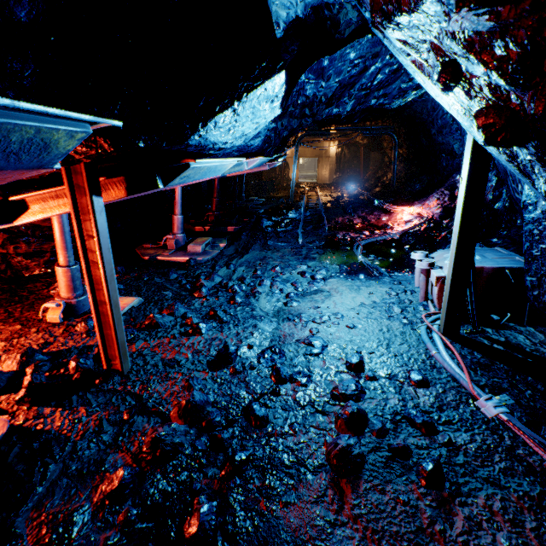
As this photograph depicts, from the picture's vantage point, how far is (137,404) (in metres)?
2.52

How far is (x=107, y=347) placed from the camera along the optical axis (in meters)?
2.71

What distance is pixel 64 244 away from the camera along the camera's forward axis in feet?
11.4

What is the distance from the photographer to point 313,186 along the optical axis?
23188 millimetres

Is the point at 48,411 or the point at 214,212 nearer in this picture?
the point at 48,411

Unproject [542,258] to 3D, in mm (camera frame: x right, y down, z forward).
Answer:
(2915, -162, 2957)

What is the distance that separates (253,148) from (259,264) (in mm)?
2362

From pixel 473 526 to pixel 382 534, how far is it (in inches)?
23.4

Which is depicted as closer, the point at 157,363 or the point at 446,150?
the point at 157,363

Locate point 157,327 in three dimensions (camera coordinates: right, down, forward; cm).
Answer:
(-151, 71, 356)

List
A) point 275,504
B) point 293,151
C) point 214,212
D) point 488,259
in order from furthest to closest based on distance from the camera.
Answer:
point 293,151 → point 214,212 → point 488,259 → point 275,504

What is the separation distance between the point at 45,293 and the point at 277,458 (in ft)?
14.8

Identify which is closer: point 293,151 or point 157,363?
point 157,363

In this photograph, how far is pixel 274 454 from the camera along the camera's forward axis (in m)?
2.18

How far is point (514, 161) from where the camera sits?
4.54 ft

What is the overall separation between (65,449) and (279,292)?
3490 mm

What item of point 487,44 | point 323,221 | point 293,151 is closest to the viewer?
point 487,44

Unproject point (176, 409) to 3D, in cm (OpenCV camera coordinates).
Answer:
(-85, 120, 238)

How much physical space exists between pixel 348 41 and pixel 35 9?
598cm

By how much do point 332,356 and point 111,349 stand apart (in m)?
2.38

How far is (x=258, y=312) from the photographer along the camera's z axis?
420 cm

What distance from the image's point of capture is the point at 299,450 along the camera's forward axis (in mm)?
2207

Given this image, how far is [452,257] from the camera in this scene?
125 inches
